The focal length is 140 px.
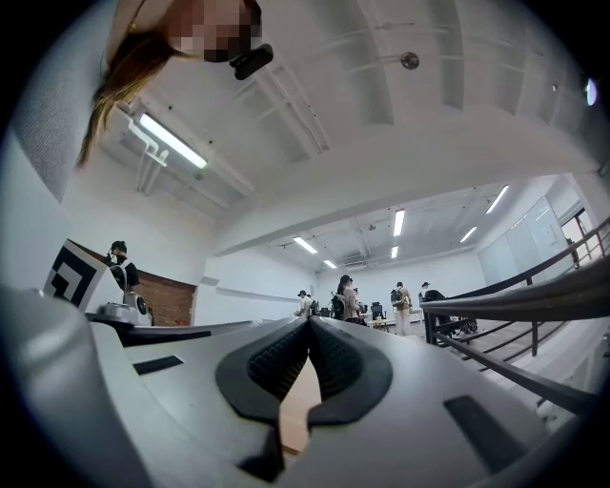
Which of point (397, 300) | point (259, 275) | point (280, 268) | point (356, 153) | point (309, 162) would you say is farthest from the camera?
point (280, 268)

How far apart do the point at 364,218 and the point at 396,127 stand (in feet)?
9.128

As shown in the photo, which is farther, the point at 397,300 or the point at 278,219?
the point at 397,300

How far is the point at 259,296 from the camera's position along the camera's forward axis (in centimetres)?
429.7

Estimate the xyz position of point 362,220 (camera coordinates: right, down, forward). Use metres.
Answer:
(1.713, -0.794, 4.384)

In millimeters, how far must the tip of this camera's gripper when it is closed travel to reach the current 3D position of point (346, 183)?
2102

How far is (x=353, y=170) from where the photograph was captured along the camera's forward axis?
1.927 meters

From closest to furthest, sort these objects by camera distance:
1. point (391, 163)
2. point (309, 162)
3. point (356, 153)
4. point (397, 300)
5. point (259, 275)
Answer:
point (391, 163) < point (356, 153) < point (309, 162) < point (397, 300) < point (259, 275)

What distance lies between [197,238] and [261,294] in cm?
252.3

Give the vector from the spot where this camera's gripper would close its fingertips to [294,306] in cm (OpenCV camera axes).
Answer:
(-60.1, 246.7, 557.6)

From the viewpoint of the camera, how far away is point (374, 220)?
437.1cm

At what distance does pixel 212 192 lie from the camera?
2.916 meters

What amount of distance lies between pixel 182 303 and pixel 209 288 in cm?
70.7

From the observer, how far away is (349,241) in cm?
561.3

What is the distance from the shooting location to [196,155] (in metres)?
1.636

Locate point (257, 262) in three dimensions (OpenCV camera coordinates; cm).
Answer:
(-164.8, 55.2, 450.0)

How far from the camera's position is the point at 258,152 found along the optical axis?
92.83 inches

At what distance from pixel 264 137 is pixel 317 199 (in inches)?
59.82

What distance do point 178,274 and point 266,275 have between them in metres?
2.696

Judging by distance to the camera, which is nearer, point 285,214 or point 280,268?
point 285,214

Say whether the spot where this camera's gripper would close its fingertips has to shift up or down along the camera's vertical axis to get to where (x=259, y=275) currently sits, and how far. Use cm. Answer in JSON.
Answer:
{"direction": "down", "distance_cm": 92.8}

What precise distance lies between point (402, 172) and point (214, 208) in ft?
13.053

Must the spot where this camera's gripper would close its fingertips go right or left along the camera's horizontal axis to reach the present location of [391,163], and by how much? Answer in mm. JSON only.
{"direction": "right", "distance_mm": 1138}

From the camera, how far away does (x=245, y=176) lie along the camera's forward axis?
110.60 inches

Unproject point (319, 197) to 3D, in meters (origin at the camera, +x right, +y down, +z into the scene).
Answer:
(0.162, -0.704, 2.054)

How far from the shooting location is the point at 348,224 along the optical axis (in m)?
4.520

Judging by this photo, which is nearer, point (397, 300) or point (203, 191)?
point (203, 191)
